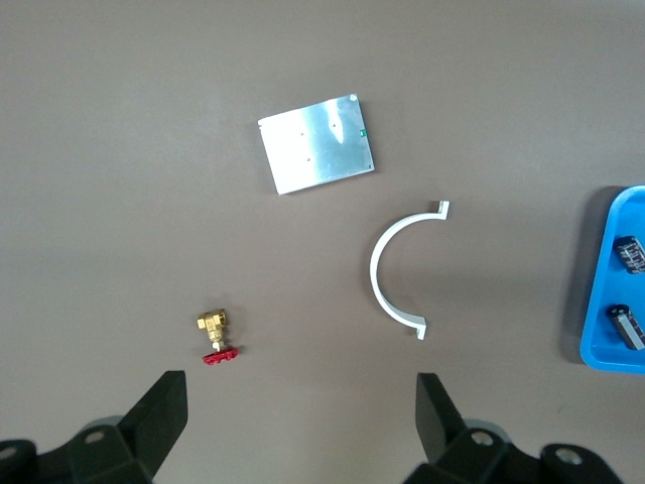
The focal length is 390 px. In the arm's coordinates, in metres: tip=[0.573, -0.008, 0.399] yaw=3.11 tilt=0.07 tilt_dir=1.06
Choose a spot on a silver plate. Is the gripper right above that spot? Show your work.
Silver plate: pixel (316, 145)
Where the gripper would land: (327, 247)
Offset right in the picture ≈ -0.009 m
Offset up in the picture ≈ 0.141 m
Picture right, in the arm's axes = (cos(yaw), sin(yaw)) = (cos(3.11), sin(3.11)) = (-1.000, 0.032)
Picture up, in the arm's axes = (-sin(yaw), cos(yaw)) = (-0.032, -1.000)
Move = offset right × picture right + offset up × picture up = -0.009 × (-1.000, 0.032) + 0.141 × (-0.032, -1.000) = (0.004, -0.141) m
New position = tip + move = (0.573, -0.008) + (0.004, -0.141) = (0.577, -0.149) m
Length of the move = √(0.004² + (-0.141)²) = 0.141 m
Lined up (within 0.02 m)? 0.141 ≥ 0.02, so no
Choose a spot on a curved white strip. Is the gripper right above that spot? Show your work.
Curved white strip: pixel (415, 322)
Where the gripper would land: (327, 247)
Offset right in the picture ≈ 0.124 m
Offset up in the picture ≈ -0.105 m
Picture right, in the arm's axes = (cos(yaw), sin(yaw)) = (cos(3.11), sin(3.11)) = (-1.000, 0.032)
Picture up, in the arm's axes = (-sin(yaw), cos(yaw)) = (-0.032, -1.000)
Move = offset right × picture right + offset up × picture up = 0.124 × (-1.000, 0.032) + (-0.105) × (-0.032, -1.000) = (-0.121, 0.109) m
New position = tip + move = (0.573, -0.008) + (-0.121, 0.109) = (0.452, 0.101) m
Length of the move = √((-0.121)² + 0.109²) = 0.163 m
Lined up (within 0.02 m)? 0.163 ≥ 0.02, so no
